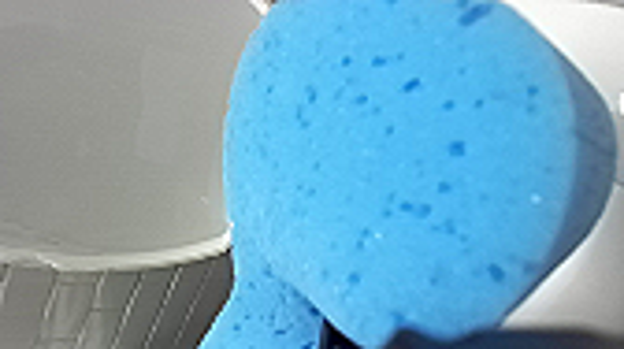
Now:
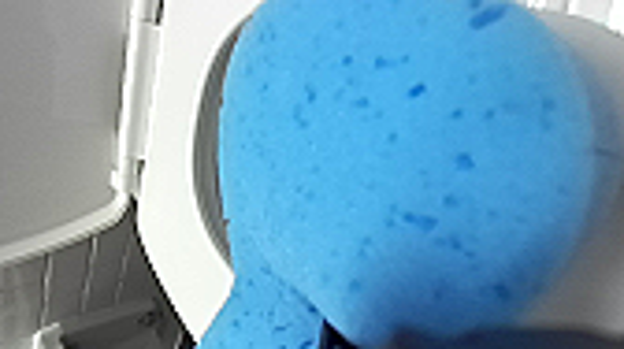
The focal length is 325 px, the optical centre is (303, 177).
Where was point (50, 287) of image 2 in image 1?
[129, 316]
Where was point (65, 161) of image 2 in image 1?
[198, 198]
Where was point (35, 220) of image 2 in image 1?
[167, 241]
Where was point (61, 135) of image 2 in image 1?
[201, 179]
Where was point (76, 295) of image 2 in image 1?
[144, 331]
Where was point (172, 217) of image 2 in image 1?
hidden
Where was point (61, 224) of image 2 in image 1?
[182, 248]
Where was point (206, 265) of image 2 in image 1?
hidden
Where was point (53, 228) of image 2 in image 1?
[177, 249]
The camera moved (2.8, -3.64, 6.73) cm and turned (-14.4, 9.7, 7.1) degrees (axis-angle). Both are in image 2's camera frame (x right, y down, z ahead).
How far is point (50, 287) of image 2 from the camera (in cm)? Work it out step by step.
Same point in image 1: (129, 316)
Lens distortion: small
Corrected for the turn = (129, 316) rotated by (14.4, -9.7, -7.1) degrees = (84, 260)
Parallax in x = 84 - 50 = 34 px
Pixels from centre = 84 - 303 = -219 px
Depth = (focal length * move right - pixels from centre * move ahead) / parallax = (325 * 2.8 - (-219) * 6.73) / 34 = (910 - (-1473.87)) / 34 = 2383.87 / 34 = 70.1 cm
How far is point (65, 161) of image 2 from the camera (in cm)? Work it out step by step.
Same point in image 1: (198, 198)
Lens distortion: small
Corrected for the turn = (198, 198) rotated by (14.4, -9.7, -7.1) degrees = (130, 132)
Parallax in x = 130 - 65 = 65 px
Pixels from centre = 130 - 303 = -173 px
Depth = (focal length * move right - pixels from centre * move ahead) / parallax = (325 * 2.8 - (-173) * 6.73) / 65 = (910 - (-1164.29)) / 65 = 2074.29 / 65 = 31.9 cm
